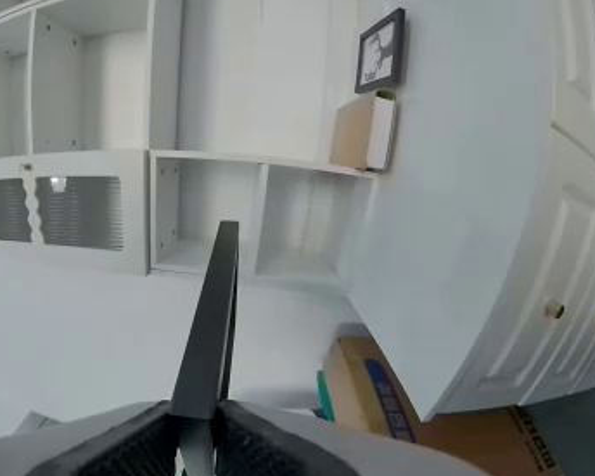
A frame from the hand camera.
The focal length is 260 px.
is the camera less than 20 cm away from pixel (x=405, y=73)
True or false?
false
